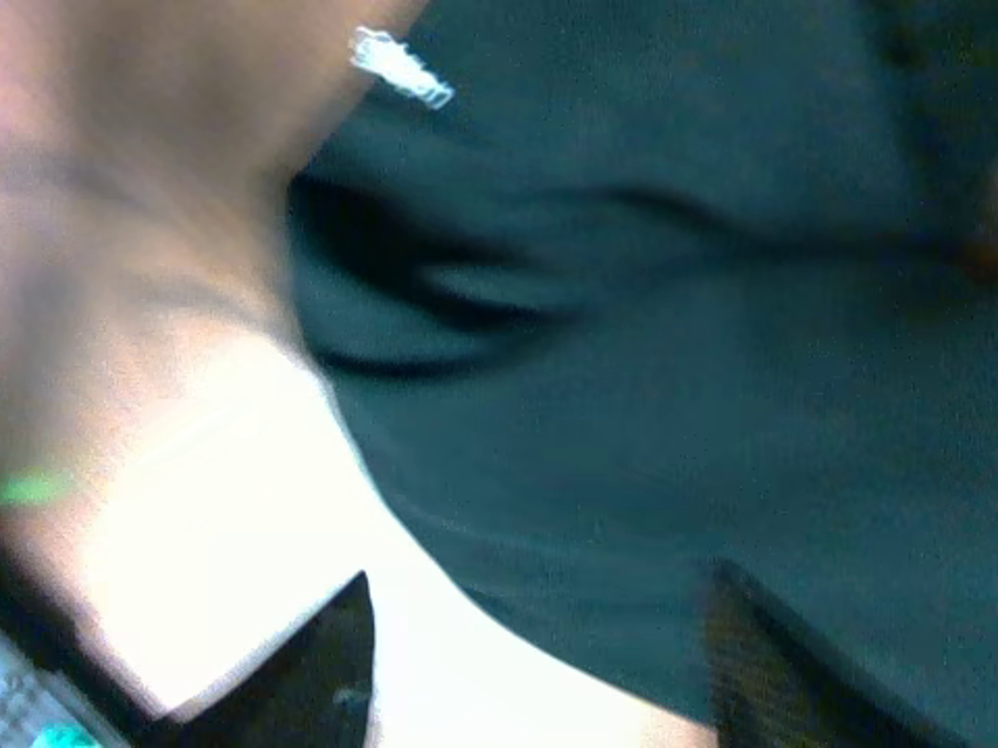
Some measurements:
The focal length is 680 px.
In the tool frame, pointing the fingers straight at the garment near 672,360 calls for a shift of 4.8cm right and 2.5cm down.
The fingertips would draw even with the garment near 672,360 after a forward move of 14.9cm.
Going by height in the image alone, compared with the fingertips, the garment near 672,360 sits higher.
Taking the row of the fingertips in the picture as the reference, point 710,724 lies below it.
